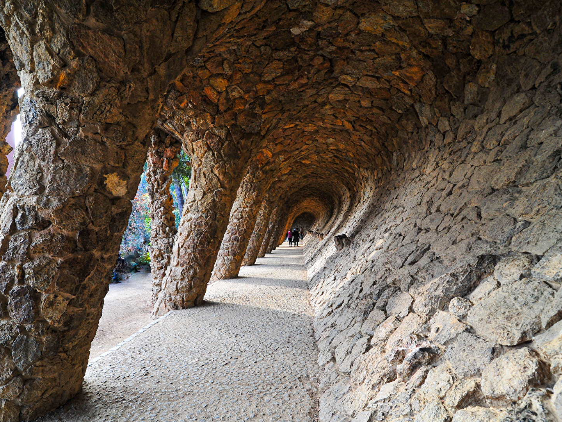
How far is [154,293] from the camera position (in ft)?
21.0

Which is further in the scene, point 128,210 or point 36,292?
point 128,210

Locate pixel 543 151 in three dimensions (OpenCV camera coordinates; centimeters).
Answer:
(196, -45, 235)

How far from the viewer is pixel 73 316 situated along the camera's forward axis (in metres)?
2.13

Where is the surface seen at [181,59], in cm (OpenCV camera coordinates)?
(-75, -114, 237)

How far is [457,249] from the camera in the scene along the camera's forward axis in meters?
2.50

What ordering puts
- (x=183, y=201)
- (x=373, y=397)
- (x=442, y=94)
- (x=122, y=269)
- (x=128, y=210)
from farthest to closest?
(x=183, y=201) → (x=122, y=269) → (x=442, y=94) → (x=128, y=210) → (x=373, y=397)

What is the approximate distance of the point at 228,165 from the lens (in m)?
5.14

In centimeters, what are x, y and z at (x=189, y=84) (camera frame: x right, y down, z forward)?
(-122, -168, 419)

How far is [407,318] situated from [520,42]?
2.69m

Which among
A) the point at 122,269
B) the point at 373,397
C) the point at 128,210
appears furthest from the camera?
the point at 122,269

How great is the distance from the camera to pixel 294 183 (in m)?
12.7

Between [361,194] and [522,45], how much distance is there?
6.98m

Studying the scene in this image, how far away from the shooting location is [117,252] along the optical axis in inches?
91.1

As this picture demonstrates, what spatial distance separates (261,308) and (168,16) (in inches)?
170

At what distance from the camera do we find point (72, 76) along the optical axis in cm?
187

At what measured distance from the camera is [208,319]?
181 inches

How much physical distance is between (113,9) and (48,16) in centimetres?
35

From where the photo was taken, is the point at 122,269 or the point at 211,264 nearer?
the point at 211,264

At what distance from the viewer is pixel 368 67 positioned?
13.8 ft

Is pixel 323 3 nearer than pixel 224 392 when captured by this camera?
No

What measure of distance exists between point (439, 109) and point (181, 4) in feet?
11.1

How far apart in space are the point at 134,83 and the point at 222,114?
2.74 m
